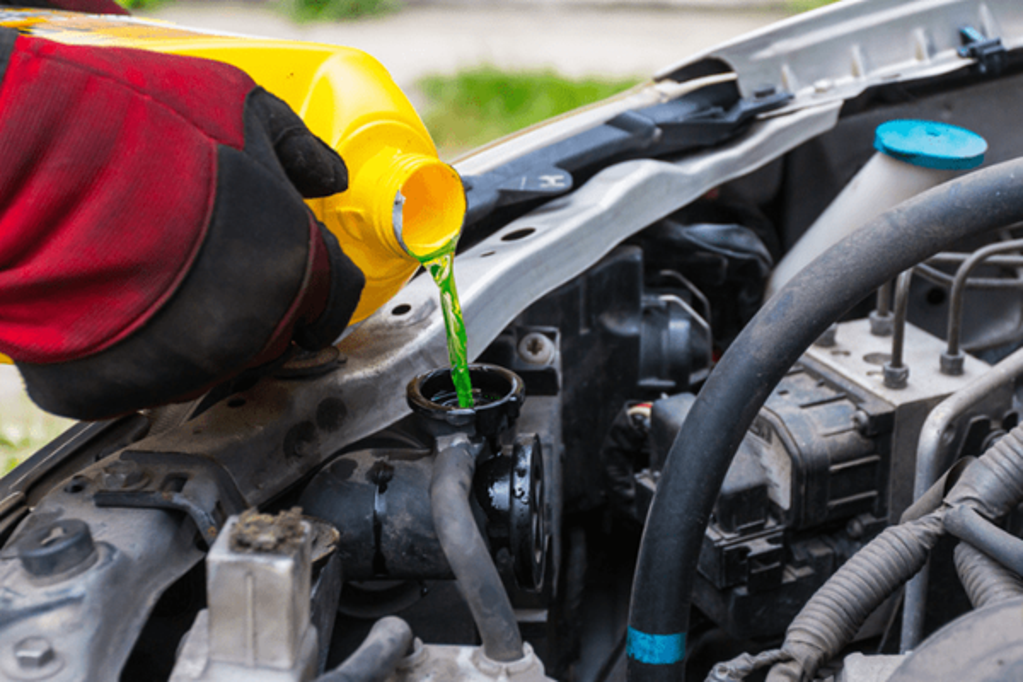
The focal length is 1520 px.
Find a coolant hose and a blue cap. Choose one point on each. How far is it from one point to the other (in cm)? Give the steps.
Coolant hose: pixel (471, 553), depth ≈ 65.8 cm
Blue cap: pixel (931, 144), depth ≈ 99.8 cm
Gap across the image ≈ 36.8 cm
Depth gap = 99.8 - 65.8 = 34.0 cm
Straight-line distance = sqrt(gap across the image^2 + depth gap^2) = sqrt(36.8^2 + 34.0^2) = 50.1 cm
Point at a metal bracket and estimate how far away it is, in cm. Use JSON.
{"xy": [173, 486], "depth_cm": 69.7}
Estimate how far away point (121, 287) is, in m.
0.636
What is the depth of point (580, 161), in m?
1.031
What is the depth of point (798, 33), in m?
1.145
